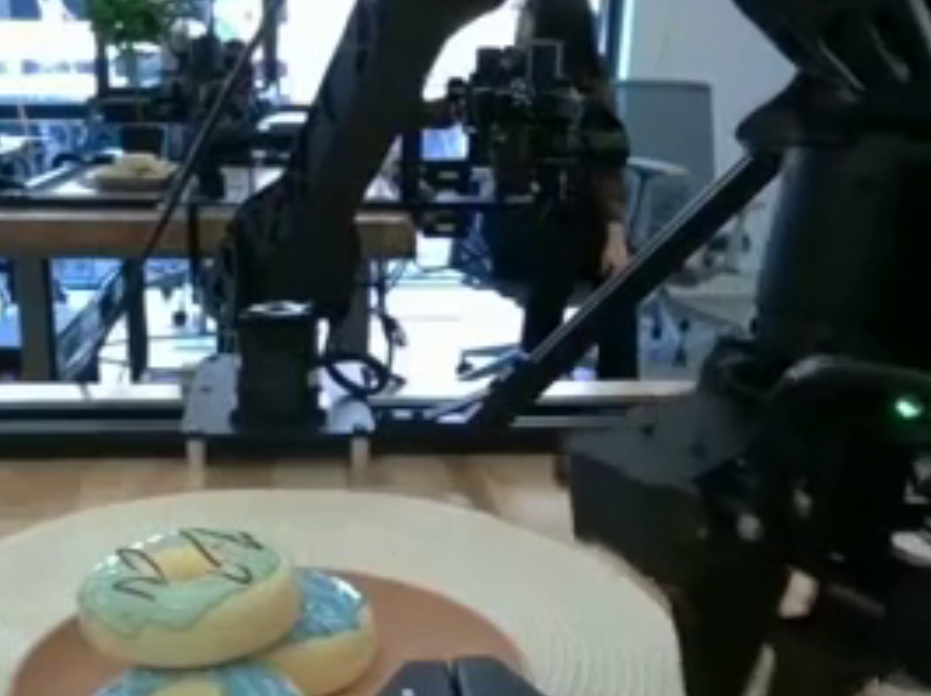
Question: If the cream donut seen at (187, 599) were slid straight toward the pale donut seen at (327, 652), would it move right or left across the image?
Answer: Right

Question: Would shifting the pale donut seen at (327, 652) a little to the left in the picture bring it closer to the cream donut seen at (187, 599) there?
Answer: Yes

